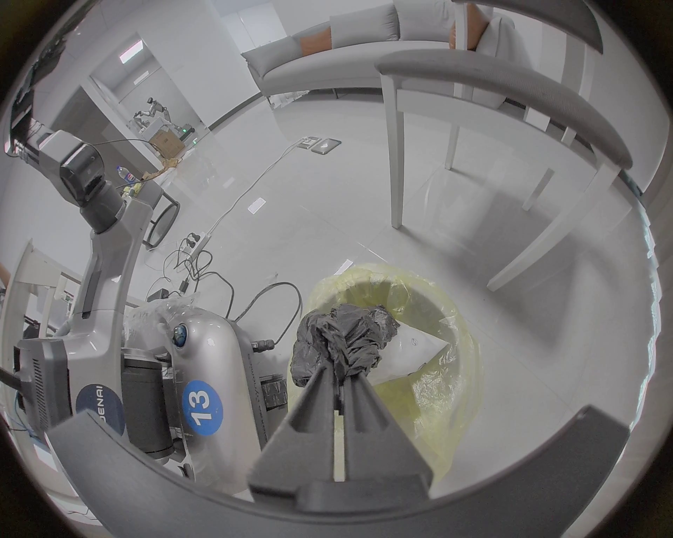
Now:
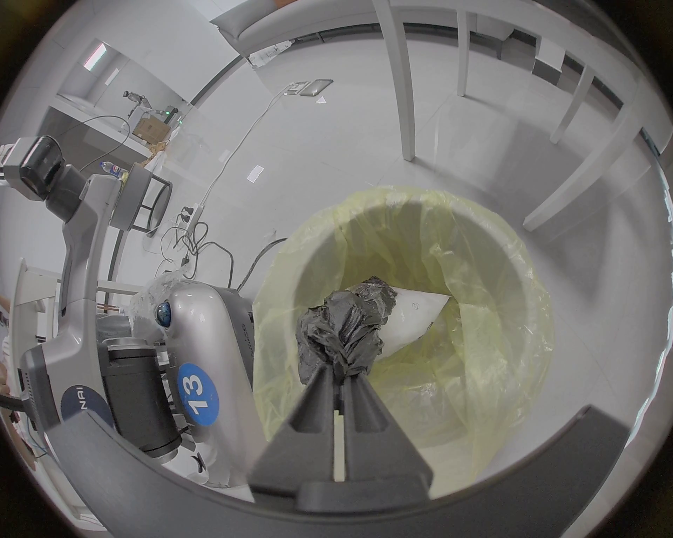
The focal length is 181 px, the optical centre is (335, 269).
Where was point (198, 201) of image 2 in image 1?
[206, 230]
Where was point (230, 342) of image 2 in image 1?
[238, 367]
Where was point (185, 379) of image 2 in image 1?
[192, 394]
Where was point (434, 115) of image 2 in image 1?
[422, 187]
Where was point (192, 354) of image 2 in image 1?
[201, 373]
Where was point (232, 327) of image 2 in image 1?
[241, 355]
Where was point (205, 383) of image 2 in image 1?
[213, 398]
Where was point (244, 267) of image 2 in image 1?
[244, 302]
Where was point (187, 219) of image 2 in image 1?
[193, 244]
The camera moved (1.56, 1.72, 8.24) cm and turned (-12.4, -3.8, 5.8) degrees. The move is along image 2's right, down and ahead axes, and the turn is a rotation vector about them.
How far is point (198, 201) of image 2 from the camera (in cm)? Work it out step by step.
Same point in image 1: (206, 230)
Lens distortion: too large to triangulate
Depth by eye ≈ 76.3 cm
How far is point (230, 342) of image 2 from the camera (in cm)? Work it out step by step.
Same point in image 1: (238, 367)
Lens distortion: too large to triangulate
Depth by eye ≈ 22.5 cm
